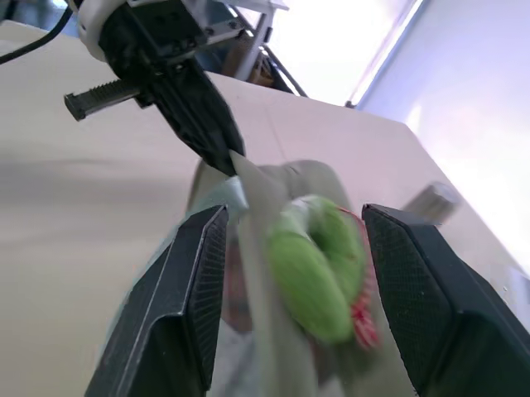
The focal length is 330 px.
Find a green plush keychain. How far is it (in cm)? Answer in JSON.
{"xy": [313, 279], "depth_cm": 14.0}
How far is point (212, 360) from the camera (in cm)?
7.2
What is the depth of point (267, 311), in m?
0.143
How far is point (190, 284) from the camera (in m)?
0.062
